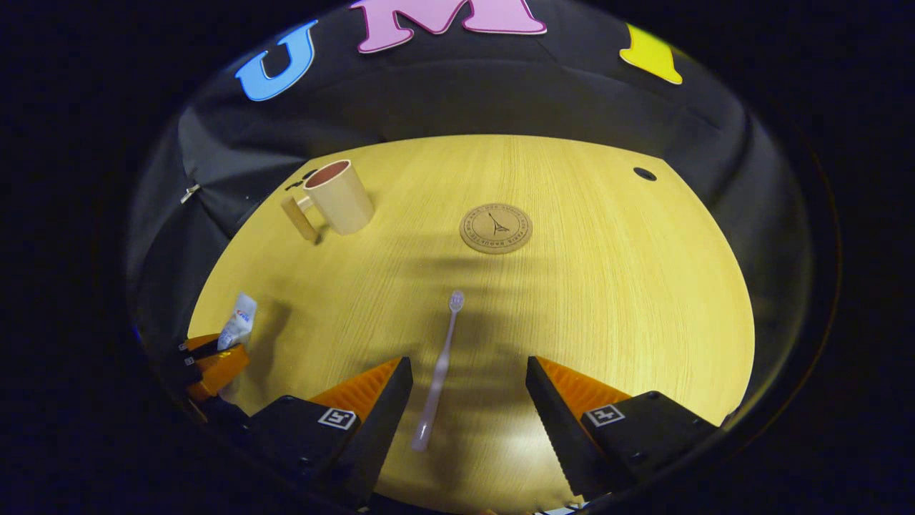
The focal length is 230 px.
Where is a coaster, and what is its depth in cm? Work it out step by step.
Pixel: (497, 222)
Opposite edges: (460, 228), (531, 228)
Apparent span = 531 - 460 = 71 px
Real span: about 9.2 cm
Depth = focal length * real span / apparent span = 230 * 9.2 / 71 = 29.8 cm
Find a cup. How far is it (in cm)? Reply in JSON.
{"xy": [334, 190], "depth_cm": 25.7}
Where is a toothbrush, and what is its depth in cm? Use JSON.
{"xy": [455, 302], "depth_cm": 23.7}
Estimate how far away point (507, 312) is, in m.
0.223
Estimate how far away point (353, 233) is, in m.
0.325
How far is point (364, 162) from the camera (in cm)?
47.6
